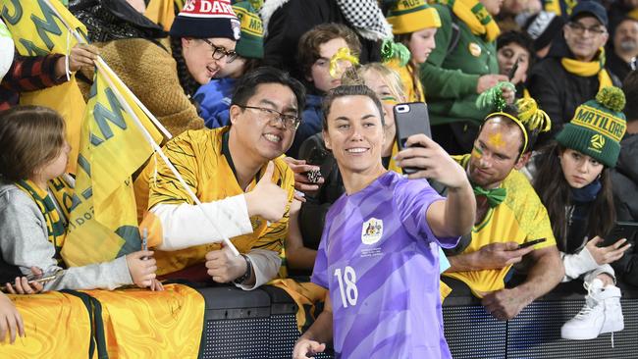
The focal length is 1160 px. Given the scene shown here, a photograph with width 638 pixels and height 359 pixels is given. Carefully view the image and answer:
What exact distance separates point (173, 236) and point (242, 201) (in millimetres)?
320

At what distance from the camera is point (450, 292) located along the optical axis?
5426mm

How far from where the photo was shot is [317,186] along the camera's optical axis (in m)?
5.41

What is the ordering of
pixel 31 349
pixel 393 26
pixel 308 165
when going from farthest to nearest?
pixel 393 26
pixel 308 165
pixel 31 349

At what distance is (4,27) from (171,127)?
1.40 metres

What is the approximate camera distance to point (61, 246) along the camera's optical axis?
15.3 feet

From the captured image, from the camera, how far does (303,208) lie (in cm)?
532

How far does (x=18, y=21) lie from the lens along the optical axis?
4.98 metres

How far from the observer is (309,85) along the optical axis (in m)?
6.39

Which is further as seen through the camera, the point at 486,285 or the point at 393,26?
the point at 393,26

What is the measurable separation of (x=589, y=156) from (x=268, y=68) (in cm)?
201

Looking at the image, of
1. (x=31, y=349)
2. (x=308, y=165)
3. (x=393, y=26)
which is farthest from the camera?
(x=393, y=26)

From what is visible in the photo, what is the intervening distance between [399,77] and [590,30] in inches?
111

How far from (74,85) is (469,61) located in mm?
3343

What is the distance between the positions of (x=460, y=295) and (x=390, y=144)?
0.82 meters

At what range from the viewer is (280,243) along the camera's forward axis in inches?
208

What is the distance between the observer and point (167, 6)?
6387mm

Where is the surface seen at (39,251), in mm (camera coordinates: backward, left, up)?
(-4445, 1074, -278)

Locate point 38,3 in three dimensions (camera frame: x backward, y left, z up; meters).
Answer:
(-4.99, 1.21, 0.76)

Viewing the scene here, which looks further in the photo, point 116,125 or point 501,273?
point 501,273

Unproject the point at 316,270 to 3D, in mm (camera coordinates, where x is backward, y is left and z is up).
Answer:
(-4684, 10, -368)

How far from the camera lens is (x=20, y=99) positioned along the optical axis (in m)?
5.05

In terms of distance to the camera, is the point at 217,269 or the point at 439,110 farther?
the point at 439,110
